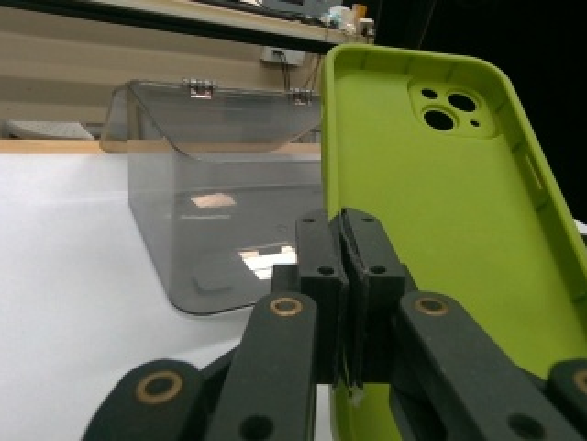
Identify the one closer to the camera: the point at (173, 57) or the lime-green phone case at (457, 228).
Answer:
The lime-green phone case at (457, 228).
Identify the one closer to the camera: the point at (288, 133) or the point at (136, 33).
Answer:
The point at (288, 133).
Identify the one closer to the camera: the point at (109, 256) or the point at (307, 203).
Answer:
The point at (307, 203).
